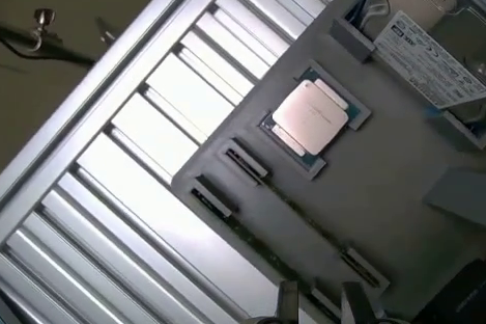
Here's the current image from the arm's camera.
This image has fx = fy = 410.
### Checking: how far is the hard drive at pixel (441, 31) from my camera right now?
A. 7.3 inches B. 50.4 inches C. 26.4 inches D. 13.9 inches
A

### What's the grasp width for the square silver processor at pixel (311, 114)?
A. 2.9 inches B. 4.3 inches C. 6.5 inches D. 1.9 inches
D

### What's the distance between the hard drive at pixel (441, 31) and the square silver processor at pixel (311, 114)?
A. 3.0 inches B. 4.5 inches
B

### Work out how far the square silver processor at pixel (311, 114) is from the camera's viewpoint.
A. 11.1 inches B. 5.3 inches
A

